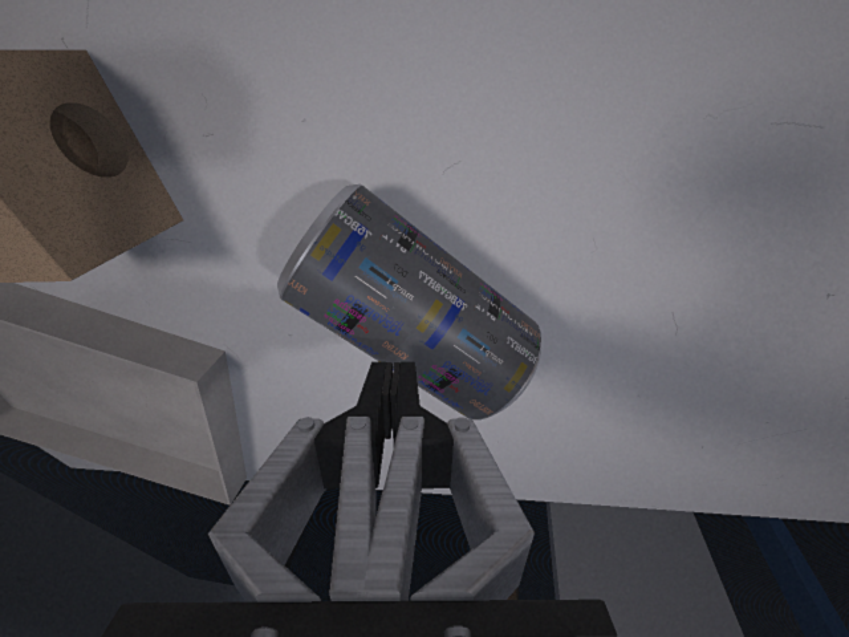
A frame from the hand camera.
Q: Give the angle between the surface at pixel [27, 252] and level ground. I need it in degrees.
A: 0
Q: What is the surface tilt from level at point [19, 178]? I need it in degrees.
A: 90
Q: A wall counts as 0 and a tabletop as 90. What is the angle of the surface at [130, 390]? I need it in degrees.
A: 90
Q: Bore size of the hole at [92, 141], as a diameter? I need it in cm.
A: 3.2
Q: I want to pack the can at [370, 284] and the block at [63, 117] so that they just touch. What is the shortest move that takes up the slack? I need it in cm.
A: 8.6
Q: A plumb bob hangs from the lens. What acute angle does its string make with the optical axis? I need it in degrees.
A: 40
